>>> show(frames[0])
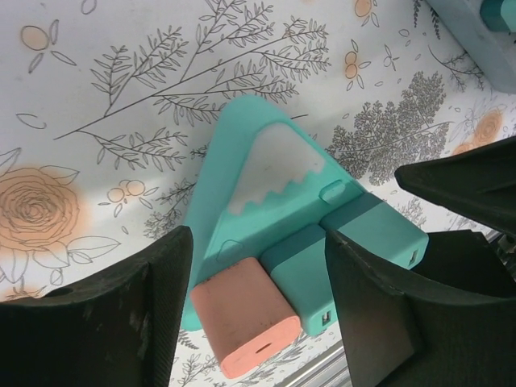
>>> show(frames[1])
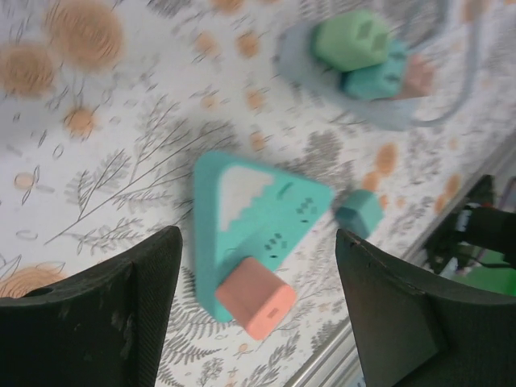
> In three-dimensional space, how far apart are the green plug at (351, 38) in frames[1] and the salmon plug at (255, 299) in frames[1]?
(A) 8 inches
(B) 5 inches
(A) 8 inches
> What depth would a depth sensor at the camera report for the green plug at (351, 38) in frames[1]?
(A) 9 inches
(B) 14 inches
(A) 9 inches
